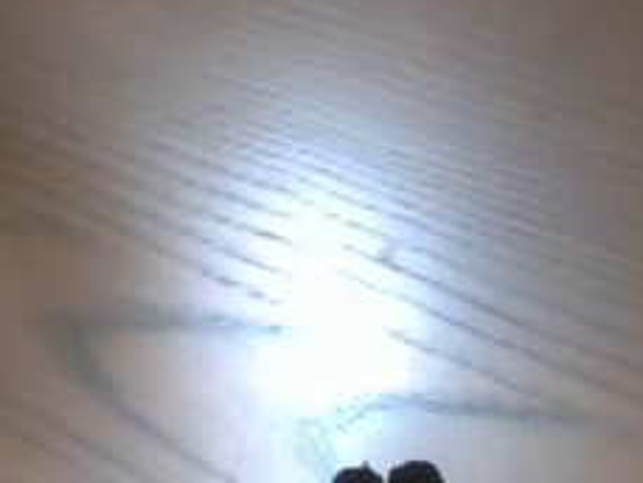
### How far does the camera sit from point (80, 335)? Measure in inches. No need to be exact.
13 in.

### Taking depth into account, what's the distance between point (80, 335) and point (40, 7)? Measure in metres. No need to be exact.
0.12 m.

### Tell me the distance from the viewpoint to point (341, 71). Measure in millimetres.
268 mm.

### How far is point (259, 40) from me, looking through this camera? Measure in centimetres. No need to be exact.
27 cm.

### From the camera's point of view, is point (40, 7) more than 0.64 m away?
No.

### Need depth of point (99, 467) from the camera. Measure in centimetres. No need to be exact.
35 cm.

